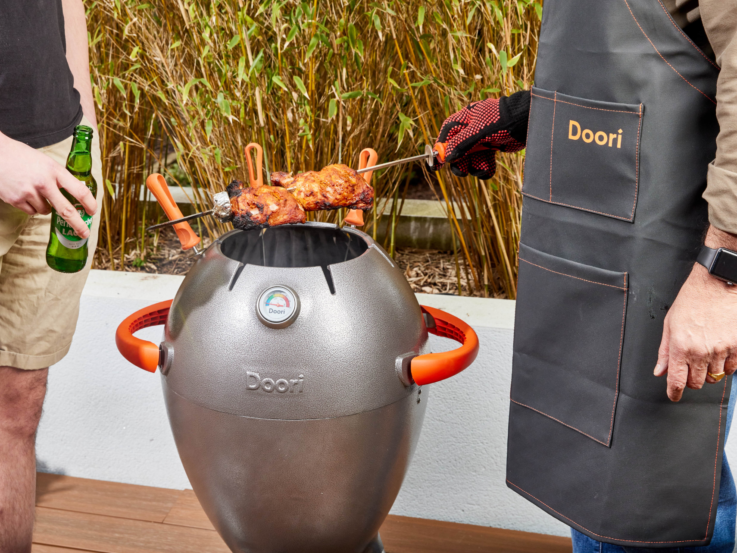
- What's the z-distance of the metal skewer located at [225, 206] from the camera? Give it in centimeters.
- About 159.1 centimeters.
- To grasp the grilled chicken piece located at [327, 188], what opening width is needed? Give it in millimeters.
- About 69 millimeters.
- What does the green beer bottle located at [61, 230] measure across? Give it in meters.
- About 0.061 meters.
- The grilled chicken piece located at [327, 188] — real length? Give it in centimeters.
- About 16.6 centimeters.
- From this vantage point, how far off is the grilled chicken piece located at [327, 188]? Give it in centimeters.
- About 160.9 centimeters.
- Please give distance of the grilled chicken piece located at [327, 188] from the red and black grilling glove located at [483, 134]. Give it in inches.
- About 10.2 inches.
